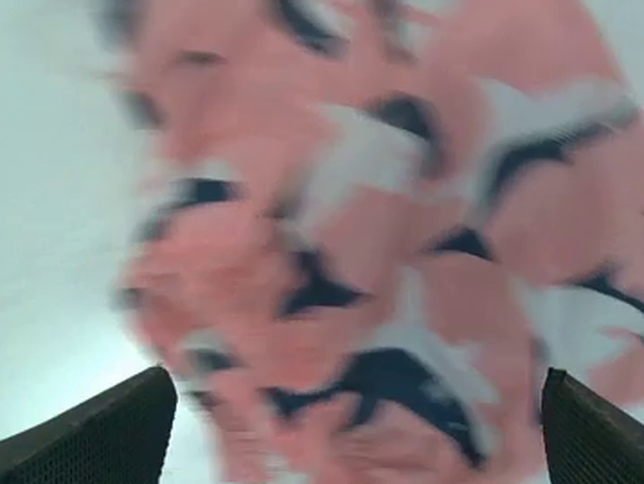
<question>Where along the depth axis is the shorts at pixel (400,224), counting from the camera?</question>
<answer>~34.2 centimeters</answer>
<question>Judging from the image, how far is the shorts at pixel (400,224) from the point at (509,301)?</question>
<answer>~7.4 centimeters</answer>
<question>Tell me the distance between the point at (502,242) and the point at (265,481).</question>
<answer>~17.4 centimeters</answer>
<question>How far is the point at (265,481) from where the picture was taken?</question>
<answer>~36.0 centimeters</answer>
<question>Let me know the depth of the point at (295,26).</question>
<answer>~35.4 centimeters</answer>
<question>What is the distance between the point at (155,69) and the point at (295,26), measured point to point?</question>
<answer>~7.2 centimeters</answer>
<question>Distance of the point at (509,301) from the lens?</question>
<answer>~36.0 centimeters</answer>
